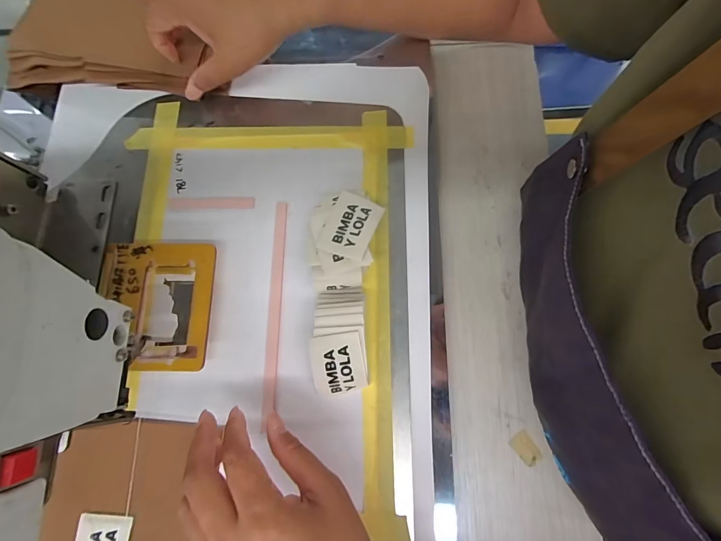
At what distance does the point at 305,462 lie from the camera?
0.225m

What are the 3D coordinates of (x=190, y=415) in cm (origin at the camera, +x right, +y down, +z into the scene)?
(-13.8, 11.8, 28.9)

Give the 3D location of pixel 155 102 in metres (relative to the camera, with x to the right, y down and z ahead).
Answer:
(-0.211, -0.173, 0.366)

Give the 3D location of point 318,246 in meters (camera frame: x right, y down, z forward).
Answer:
(-0.034, -0.020, 0.291)

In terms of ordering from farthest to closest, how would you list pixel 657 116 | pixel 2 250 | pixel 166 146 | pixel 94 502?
pixel 166 146 → pixel 94 502 → pixel 657 116 → pixel 2 250

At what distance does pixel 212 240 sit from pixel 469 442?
11.33 inches

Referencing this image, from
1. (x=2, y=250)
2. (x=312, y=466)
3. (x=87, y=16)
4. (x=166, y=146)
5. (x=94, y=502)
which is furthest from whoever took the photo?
(x=87, y=16)

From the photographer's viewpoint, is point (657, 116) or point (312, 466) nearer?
point (657, 116)

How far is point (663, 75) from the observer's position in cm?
18.8

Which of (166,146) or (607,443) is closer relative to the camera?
(607,443)

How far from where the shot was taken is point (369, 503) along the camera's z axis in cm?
26.7

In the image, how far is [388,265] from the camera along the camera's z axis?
0.315m

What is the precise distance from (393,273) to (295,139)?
16.4 cm

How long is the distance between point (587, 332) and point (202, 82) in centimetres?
36.6

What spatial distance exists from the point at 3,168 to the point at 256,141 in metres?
0.195

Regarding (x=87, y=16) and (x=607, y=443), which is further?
(x=87, y=16)

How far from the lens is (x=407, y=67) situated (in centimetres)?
36.1

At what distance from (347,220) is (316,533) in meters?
0.211

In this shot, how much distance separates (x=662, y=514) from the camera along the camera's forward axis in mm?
168

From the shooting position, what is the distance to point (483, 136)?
1.162 ft

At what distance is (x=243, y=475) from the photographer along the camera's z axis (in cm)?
19.9

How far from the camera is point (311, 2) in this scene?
0.946 ft

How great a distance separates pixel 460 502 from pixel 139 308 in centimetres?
30.8
